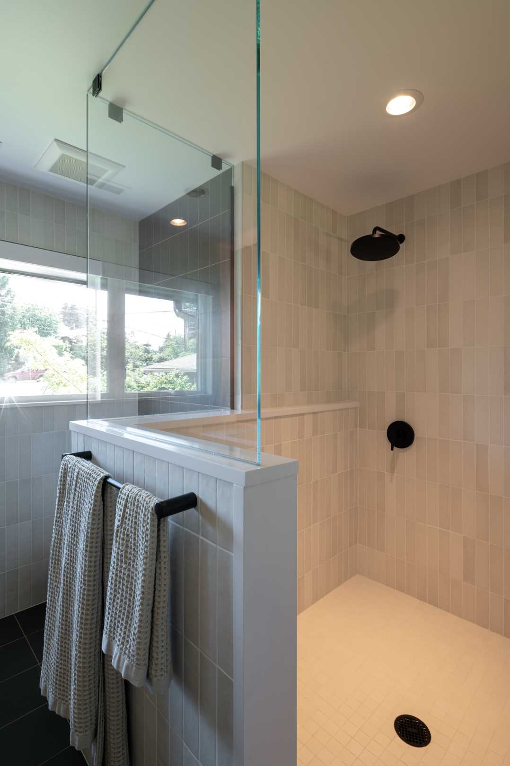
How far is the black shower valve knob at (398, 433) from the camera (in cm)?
220.9
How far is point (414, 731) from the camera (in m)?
1.363
